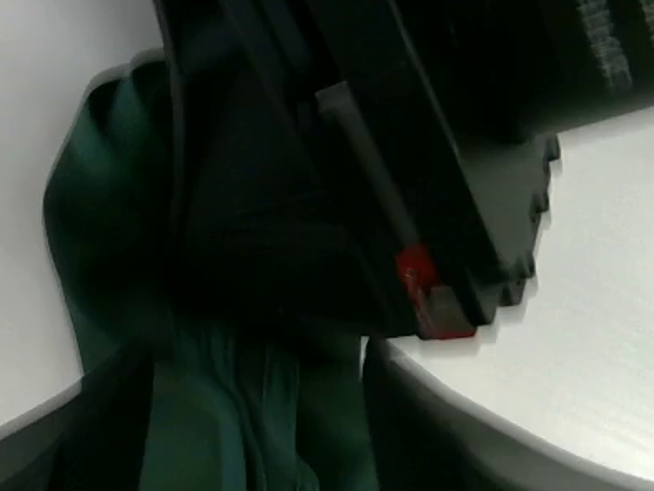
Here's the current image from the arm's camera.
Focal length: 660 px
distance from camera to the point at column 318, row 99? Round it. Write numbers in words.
ten centimetres
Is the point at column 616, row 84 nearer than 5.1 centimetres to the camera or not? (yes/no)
no
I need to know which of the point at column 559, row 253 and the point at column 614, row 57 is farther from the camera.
the point at column 559, row 253
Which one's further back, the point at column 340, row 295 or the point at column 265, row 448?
the point at column 265, row 448
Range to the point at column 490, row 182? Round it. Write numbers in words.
ten centimetres
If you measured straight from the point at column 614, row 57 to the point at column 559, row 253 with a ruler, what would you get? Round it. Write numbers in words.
eleven centimetres
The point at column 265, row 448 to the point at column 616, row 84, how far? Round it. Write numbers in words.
fourteen centimetres
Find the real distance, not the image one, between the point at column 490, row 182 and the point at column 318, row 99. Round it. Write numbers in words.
three centimetres
